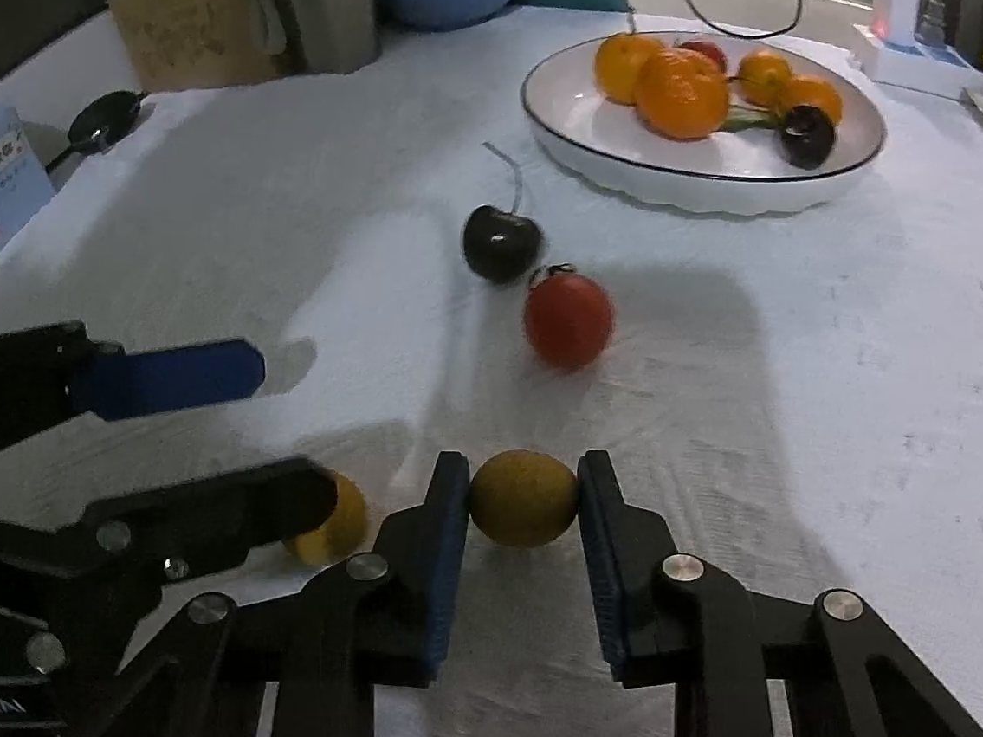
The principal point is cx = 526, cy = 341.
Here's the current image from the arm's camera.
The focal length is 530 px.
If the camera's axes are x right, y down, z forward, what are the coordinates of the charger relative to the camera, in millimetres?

(277, -230, 269)

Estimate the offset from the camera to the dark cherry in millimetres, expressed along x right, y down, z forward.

(-7, -27, 179)

